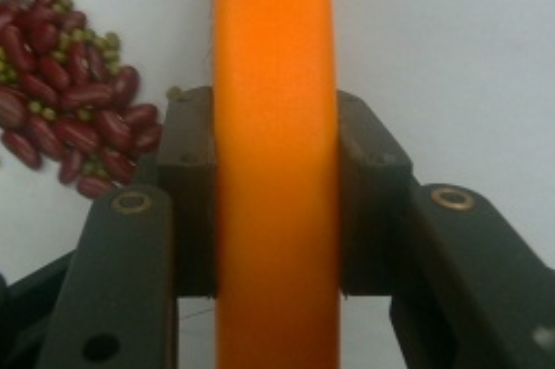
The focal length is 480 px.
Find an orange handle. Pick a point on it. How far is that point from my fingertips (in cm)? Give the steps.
Where the fingertips would meet: pixel (264, 160), depth ≈ 11.2 cm
Orange handle: pixel (275, 47), depth ≈ 7.2 cm
Forward = object depth − fingertip depth = 7.2 − 11.2 = -4.0 cm
Right of the fingertips ≈ -0.2 cm
Down from the fingertips ≈ -1.9 cm
Distance = √(forward² + right² + down²) = √((-4.0)² + (-0.2)² + (-1.9)²) = 4.4 cm
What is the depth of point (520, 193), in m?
0.16
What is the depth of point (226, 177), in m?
0.08
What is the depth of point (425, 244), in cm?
6.5
